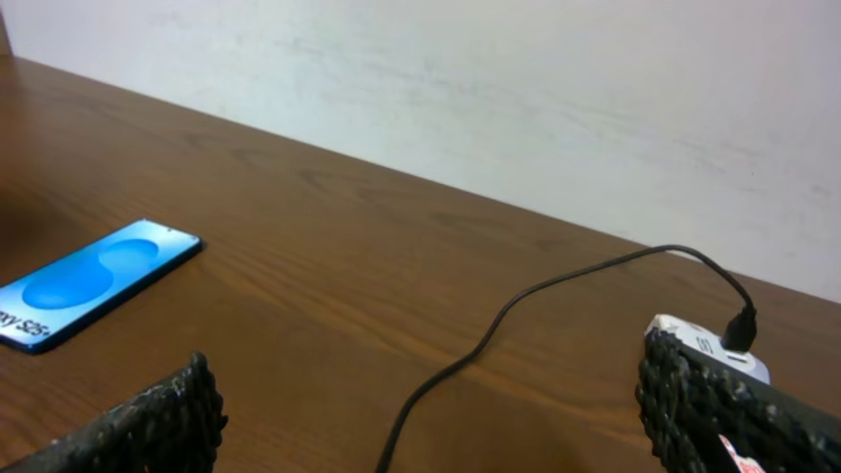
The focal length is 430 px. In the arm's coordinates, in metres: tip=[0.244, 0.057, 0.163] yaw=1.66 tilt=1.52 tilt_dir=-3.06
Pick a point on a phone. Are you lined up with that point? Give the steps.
Phone: at (59, 297)
Spot straight below the gripper: below the image
Gap right in the image ≈ -0.241 m
Gap up in the image ≈ 0.187 m
Image right, in the arm's axes = (cos(yaw), sin(yaw)) = (cos(1.66), sin(1.66)) = (-0.089, 0.996)
Image up, in the arm's axes = (-sin(yaw), cos(yaw)) = (-0.996, -0.089)
Move = gap right × image right + gap up × image up = -0.241 × (-0.089, 0.996) + 0.187 × (-0.996, -0.089) = (-0.165, -0.257) m
Target = tip + move = (0.244, 0.057) + (-0.165, -0.257) = (0.079, -0.200) m
Distance to move = √((-0.165)² + (-0.257)²) = 0.305 m
Lined up (within 0.02 m)? 0.305 ≥ 0.02, so no
